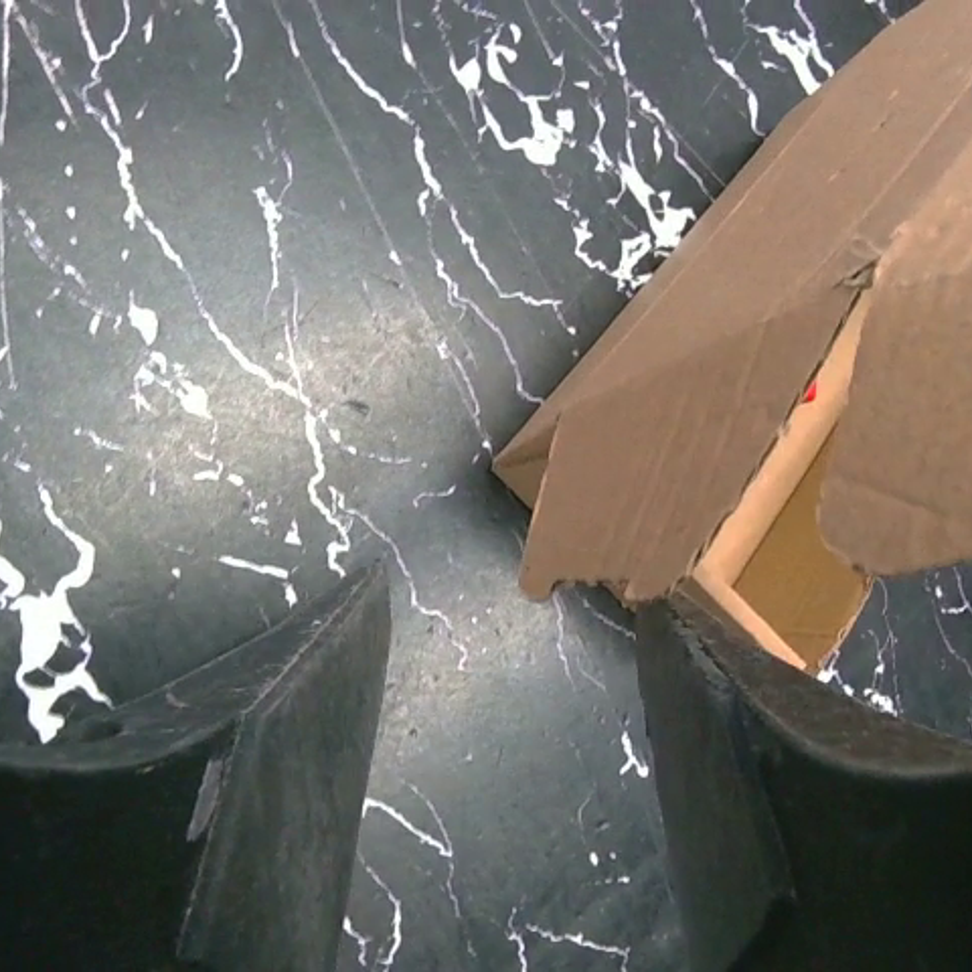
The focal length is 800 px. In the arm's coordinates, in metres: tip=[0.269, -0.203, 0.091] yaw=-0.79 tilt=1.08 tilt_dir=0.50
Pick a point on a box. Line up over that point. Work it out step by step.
Box: at (900, 359)
Going straight down, the gripper lands at: (384, 594)
Offset right in the image: about 0.015 m
Offset up in the image: about 0.028 m
Image right, in the arm's axes = (cos(yaw), sin(yaw)) = (cos(-0.79), sin(-0.79)) = (0.704, -0.710)
Image up, in the arm's axes = (-sin(yaw), cos(yaw)) = (0.710, 0.704)
Move = offset right * image right + offset up * image up = 0.015 * (0.704, -0.710) + 0.028 * (0.710, 0.704) = (0.030, 0.009) m
Goal = tip + move = (0.269, -0.203) + (0.030, 0.009) = (0.299, -0.194) m
Length of the move = sqrt(0.030^2 + 0.009^2) = 0.031 m
Lined up before the move (within 0.02 m)? 0.031 >= 0.02, so no
